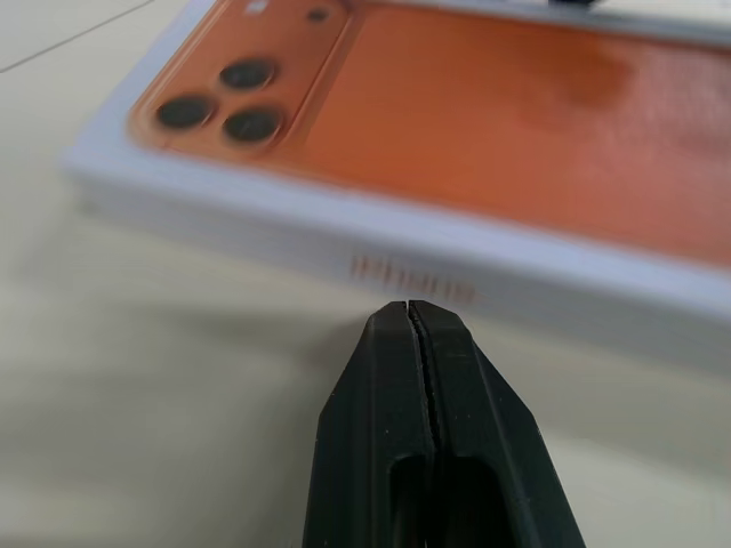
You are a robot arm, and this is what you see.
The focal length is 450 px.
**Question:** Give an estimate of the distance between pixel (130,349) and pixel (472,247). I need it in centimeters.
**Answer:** The distance is about 7.6 cm.

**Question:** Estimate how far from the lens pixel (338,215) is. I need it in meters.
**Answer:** 0.090 m.

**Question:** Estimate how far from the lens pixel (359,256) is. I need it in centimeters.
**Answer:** Depth: 9.5 cm.

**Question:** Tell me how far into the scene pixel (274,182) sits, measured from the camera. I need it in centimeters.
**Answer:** Somewhere near 9.4 cm.

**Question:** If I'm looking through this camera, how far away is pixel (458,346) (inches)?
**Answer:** 2.8 in or so.

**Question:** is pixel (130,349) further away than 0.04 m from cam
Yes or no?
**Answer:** Yes

